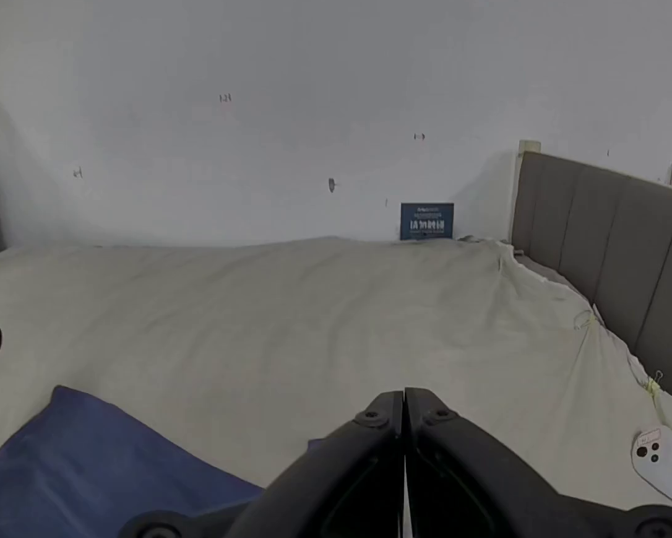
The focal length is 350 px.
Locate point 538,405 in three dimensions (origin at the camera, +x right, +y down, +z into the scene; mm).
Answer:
(265, 195, 403)

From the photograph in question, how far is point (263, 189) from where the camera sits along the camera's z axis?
1096 millimetres

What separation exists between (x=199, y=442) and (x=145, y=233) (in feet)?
3.191

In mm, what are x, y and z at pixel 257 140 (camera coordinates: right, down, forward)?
(-254, -390, 1037)

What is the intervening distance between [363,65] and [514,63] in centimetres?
49.0

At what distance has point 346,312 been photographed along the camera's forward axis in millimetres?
691

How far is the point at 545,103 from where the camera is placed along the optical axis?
929 mm

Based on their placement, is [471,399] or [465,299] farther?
[465,299]

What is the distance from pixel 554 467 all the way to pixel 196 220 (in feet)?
3.825

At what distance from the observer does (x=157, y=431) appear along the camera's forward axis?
42.2 cm

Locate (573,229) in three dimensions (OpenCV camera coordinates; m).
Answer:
(0.521, -0.081, 0.652)

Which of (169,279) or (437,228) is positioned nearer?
(169,279)

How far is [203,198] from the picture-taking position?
111.5 cm

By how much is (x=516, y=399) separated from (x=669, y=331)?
0.273 meters

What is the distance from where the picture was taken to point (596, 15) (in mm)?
767

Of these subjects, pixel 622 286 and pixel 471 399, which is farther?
pixel 622 286

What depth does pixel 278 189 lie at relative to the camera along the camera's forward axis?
43.14 inches

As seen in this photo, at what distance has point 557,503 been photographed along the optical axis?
0.153 feet

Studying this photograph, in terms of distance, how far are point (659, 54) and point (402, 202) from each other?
48.60 inches

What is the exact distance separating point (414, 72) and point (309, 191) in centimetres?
49.5

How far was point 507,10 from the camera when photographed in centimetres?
81.7

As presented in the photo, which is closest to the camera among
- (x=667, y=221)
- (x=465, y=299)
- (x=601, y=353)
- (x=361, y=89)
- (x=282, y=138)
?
(x=667, y=221)

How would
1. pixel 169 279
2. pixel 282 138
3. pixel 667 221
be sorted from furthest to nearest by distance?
1. pixel 282 138
2. pixel 169 279
3. pixel 667 221
